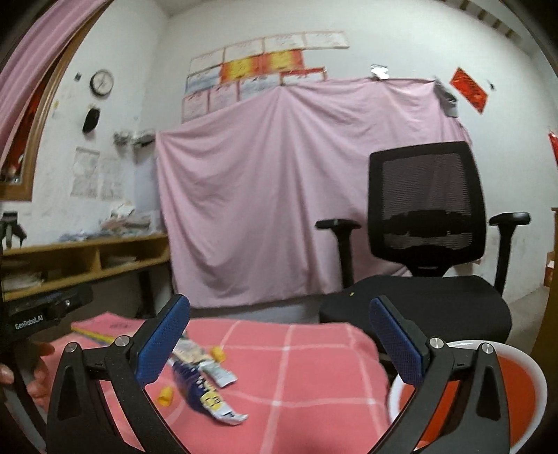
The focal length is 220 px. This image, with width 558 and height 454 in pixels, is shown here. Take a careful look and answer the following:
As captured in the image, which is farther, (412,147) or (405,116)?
(405,116)

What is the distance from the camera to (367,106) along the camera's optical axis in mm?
943

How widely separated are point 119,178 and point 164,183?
1.210 feet

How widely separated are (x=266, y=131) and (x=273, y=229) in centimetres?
52.3

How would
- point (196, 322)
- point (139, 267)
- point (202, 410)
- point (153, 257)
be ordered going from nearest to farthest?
point (202, 410) → point (196, 322) → point (139, 267) → point (153, 257)

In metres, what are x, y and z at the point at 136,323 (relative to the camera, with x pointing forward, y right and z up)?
(0.384, -0.323, -0.207)

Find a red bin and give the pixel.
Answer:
[522, 390]

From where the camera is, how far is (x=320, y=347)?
0.270 metres

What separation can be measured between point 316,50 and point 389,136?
0.733m

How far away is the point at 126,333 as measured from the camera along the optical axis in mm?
300

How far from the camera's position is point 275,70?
1.030 meters

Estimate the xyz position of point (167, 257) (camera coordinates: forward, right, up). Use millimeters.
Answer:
(1087, -615, -139)

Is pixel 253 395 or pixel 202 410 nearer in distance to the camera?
pixel 202 410

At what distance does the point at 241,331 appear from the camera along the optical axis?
13.69 inches

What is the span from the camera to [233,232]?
42.65 inches

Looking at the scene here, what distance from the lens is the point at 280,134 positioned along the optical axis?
3.376 ft

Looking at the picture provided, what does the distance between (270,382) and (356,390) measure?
10.2 cm

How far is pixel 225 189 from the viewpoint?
108.9 cm
